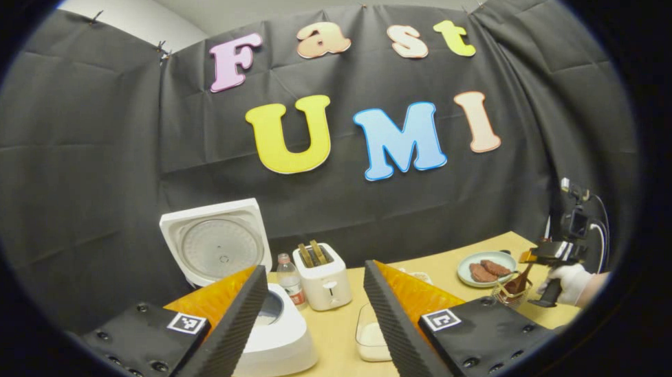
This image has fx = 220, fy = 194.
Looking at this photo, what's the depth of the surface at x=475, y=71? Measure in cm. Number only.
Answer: 79.5
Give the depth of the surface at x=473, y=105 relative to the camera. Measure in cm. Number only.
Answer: 81.2
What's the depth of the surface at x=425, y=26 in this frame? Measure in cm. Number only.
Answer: 77.3
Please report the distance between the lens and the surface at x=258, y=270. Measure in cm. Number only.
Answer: 13.6
